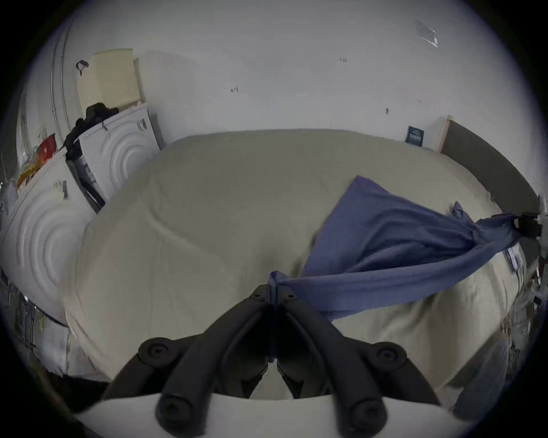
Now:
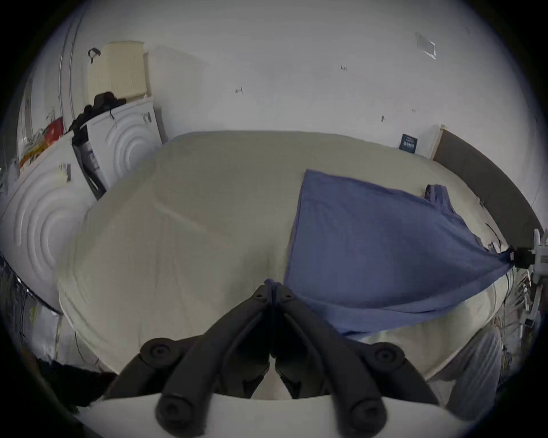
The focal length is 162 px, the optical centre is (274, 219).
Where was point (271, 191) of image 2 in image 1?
[270, 200]
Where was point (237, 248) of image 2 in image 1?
[233, 270]
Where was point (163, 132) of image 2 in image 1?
[161, 137]
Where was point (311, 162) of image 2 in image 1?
[314, 162]
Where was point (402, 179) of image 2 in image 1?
[412, 176]
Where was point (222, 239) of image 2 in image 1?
[217, 259]
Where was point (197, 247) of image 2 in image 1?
[191, 269]
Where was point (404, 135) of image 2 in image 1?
[410, 127]
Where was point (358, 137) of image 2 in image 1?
[362, 131]
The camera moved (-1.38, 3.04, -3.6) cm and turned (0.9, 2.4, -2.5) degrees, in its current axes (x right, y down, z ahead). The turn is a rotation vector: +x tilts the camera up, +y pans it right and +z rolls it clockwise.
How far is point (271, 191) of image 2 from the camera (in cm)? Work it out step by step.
Match in image 1: (270, 200)
Lens distortion: small
Corrected for the turn = (270, 200) rotated by (-0.9, -2.4, 2.5) degrees = (264, 202)
Disparity in y = 202 - 191 = 11 px
Pixels from centre = 202 - 219 = -17 px
Depth = (focal length × move down - pixels from centre × move ahead) / disparity = (162 × 3.04 - (-17) × (-3.6)) / 11 = (492.48 - 61.2) / 11 = 431.28 / 11 = 39.2 cm
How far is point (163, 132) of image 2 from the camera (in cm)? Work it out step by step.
Match in image 1: (161, 137)
Lens distortion: too large to triangulate
Depth ≈ 95.6 cm
